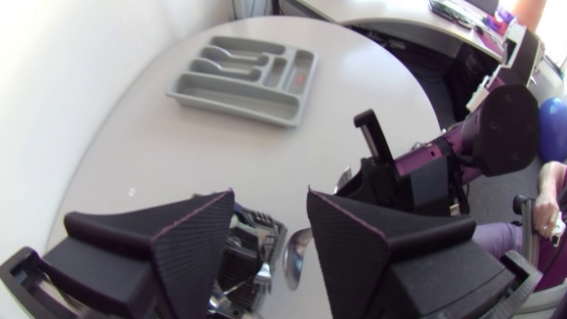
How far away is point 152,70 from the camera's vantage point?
637 mm

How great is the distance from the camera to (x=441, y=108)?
1.454m

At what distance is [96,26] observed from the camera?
1.252 feet

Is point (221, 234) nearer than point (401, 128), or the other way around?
point (221, 234)

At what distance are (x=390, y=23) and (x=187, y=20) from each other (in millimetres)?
1835

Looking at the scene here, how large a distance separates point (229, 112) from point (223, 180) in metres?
0.170

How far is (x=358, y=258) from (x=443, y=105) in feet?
6.529

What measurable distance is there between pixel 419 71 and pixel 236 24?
1723 mm

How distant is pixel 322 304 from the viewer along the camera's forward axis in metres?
0.345

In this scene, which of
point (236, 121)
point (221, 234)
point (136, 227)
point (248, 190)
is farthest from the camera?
point (236, 121)

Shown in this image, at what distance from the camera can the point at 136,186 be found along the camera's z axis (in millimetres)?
447

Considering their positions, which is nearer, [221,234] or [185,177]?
[221,234]

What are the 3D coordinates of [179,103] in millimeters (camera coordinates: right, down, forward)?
(-284, -150, 544)

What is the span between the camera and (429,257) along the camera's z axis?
4.3 centimetres

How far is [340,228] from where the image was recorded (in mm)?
73

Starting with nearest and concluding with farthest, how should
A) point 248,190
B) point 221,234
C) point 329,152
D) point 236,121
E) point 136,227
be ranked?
1. point 136,227
2. point 221,234
3. point 248,190
4. point 329,152
5. point 236,121

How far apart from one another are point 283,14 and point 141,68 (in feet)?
3.557

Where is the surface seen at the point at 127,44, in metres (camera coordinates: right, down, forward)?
(-0.523, -0.375, 0.533)

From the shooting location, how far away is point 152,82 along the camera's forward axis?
608 millimetres

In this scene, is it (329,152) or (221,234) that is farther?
(329,152)

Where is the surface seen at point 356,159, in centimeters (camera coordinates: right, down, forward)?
(16.3, 0.3, 47.7)

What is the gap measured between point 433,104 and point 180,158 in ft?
5.998

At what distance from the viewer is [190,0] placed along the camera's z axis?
73.4 centimetres
